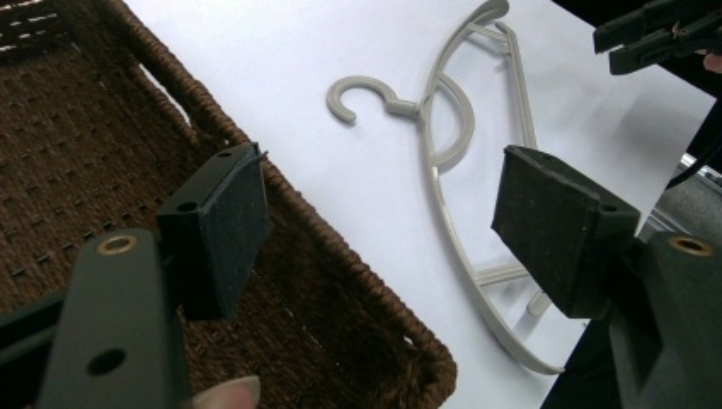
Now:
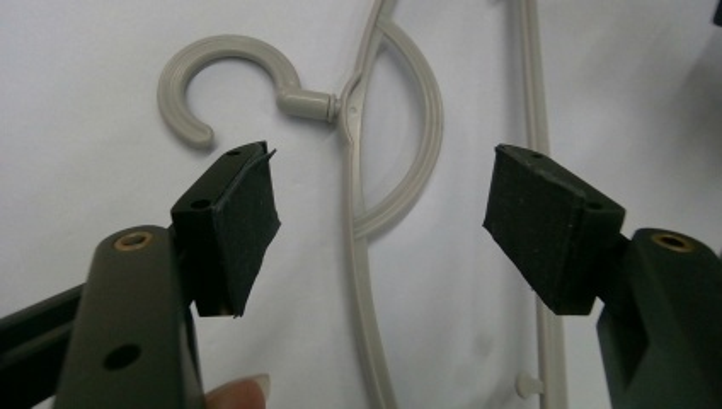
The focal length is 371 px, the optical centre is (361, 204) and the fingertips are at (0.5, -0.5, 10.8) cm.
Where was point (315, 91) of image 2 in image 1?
[407, 100]
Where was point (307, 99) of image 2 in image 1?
[403, 103]
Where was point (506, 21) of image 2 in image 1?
[506, 80]
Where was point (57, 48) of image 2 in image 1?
[278, 77]
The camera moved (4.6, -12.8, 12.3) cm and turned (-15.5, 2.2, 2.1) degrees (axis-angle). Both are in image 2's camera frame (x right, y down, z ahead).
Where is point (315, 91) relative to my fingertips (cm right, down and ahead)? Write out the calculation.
In image 1: (407, 100)
Lens distortion: small
With the camera's turn undone = (407, 100) rotated by (15.5, -2.2, -2.1) degrees = (391, -21)
Shift in y = -21 − 91 = -112 px
Pixels from centre = -21 − 204 = -225 px
Depth = (focal length × move down − pixels from centre × move ahead) ÷ shift = (371 × (-12.8) − (-225) × 12.3) ÷ (-112) = (-4748.8 − (-2767.5)) ÷ (-112) = -1981.3 ÷ (-112) = 17.7 cm
Right of the camera = (x − centre x) × depth ÷ focal length = (315 − 361) × 17.7 ÷ 371 = -2.2 cm
Down from the camera = (y − centre y) × depth ÷ focal length = (91 − 204) × 17.7 ÷ 371 = -5.4 cm
From the fingertips = (right, down, depth) − fingertips = (-2.2, -5.4, 17.7) − (0.5, -0.5, 10.8) = (-2.7, -4.9, 6.9) cm
Is that point where the fingertips would close? no
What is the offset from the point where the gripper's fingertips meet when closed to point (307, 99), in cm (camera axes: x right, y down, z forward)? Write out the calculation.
In image 1: (403, 103)
Lens distortion: small
With the camera's turn undone = (403, 103) rotated by (15.5, -2.2, -2.1) degrees = (387, -17)
Shift in y = -17 − 99 = -116 px
Pixels from centre = -17 − 204 = -221 px
Depth = (focal length × move down − pixels from centre × move ahead) ÷ shift = (371 × (-12.8) − (-221) × 12.3) ÷ (-116) = (-4748.8 − (-2718.3)) ÷ (-116) = -2030.5 ÷ (-116) = 17.5 cm
Right of the camera = (x − centre x) × depth ÷ focal length = (307 − 361) × 17.5 ÷ 371 = -2.5 cm
Down from the camera = (y − centre y) × depth ÷ focal length = (99 − 204) × 17.5 ÷ 371 = -5.0 cm
From the fingertips = (right, down, depth) − fingertips = (-2.5, -5.0, 17.5) − (0.5, -0.5, 10.8) = (-3.0, -4.5, 6.7) cm
Is that point where the fingertips would close? no
